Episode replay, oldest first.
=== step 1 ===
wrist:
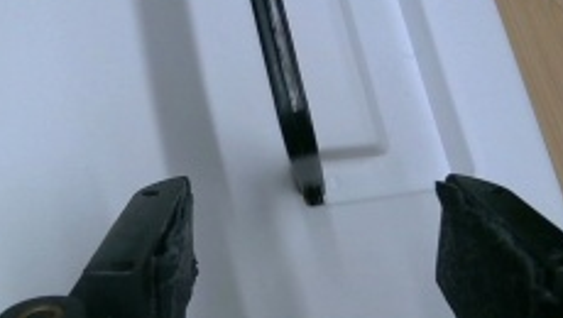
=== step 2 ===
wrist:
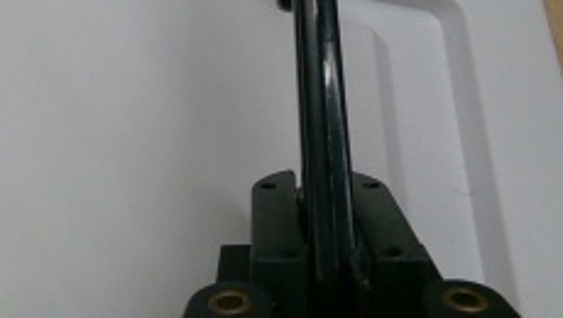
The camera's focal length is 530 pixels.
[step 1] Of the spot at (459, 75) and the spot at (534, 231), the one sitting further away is the spot at (459, 75).
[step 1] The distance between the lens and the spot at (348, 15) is 33.7 centimetres.
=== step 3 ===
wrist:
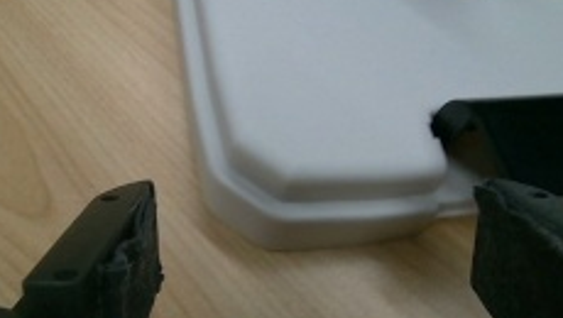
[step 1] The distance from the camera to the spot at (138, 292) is 6.8 centimetres.
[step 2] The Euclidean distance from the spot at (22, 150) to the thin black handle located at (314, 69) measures 9.5 centimetres.
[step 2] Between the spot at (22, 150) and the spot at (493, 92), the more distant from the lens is the spot at (493, 92).
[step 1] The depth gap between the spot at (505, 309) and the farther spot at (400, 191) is 23.2 centimetres.
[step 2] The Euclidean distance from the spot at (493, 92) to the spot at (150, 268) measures 12.8 centimetres.
